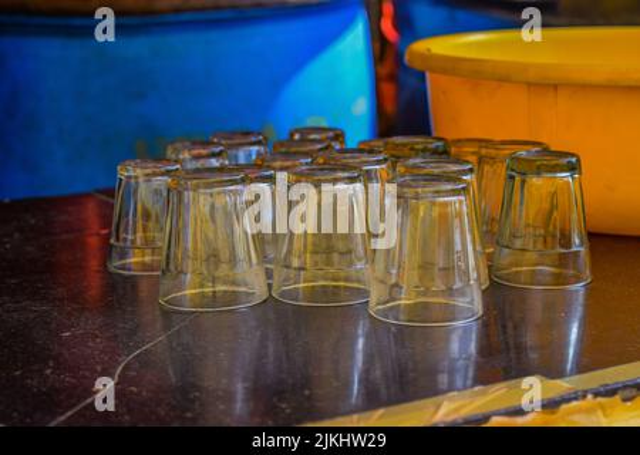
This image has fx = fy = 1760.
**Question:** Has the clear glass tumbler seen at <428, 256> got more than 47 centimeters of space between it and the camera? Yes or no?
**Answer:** yes

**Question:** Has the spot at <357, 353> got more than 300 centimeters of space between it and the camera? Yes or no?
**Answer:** no

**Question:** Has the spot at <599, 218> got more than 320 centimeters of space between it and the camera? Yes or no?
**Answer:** no

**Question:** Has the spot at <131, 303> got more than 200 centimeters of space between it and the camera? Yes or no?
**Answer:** no

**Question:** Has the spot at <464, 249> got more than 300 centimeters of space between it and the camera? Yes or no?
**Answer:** no

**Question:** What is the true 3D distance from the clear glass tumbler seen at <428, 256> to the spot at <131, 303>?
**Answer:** 0.208 meters

